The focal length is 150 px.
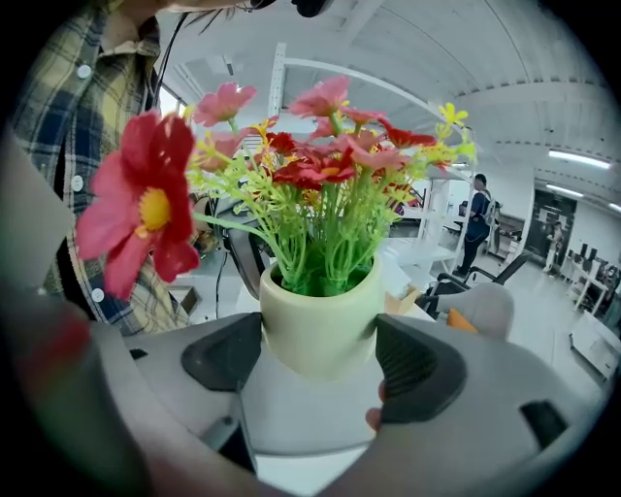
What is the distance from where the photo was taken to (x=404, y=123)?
94.4 centimetres
